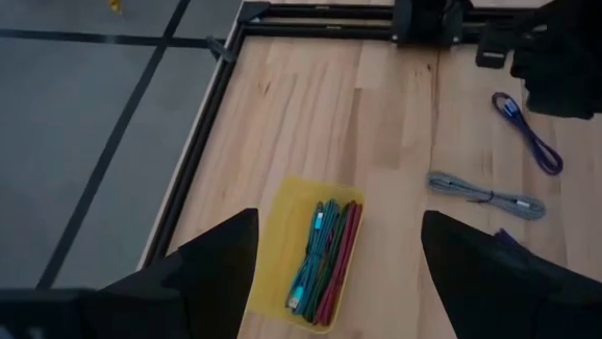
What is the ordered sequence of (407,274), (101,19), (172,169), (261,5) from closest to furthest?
(407,274) < (261,5) < (172,169) < (101,19)

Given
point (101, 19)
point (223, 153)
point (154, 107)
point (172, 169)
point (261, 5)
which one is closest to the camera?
point (223, 153)

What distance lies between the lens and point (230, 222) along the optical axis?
0.309 feet

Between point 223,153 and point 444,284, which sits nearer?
point 444,284

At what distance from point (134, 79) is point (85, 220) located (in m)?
0.84

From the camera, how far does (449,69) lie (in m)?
0.60

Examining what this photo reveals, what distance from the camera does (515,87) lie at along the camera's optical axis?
1.834 ft

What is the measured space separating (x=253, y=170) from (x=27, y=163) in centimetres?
188.1

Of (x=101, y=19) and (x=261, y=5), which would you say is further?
(x=101, y=19)

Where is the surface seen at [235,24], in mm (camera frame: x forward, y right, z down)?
(719, -137, -307)

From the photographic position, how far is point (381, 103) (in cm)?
59.1

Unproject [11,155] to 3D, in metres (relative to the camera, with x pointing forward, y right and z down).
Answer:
(1.894, -1.576, -0.074)

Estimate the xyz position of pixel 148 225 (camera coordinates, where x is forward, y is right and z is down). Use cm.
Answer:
(156.3, -69.4, 25.7)

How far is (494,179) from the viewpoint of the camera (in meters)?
0.50

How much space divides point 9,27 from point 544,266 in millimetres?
3271

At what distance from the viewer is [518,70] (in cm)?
37.4

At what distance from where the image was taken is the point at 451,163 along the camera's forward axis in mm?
521

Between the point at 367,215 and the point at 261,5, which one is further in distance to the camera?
the point at 261,5

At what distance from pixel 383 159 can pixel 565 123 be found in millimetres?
295

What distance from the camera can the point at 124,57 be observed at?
6.827 feet

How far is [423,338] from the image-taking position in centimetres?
42.8

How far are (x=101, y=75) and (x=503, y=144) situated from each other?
2.21m
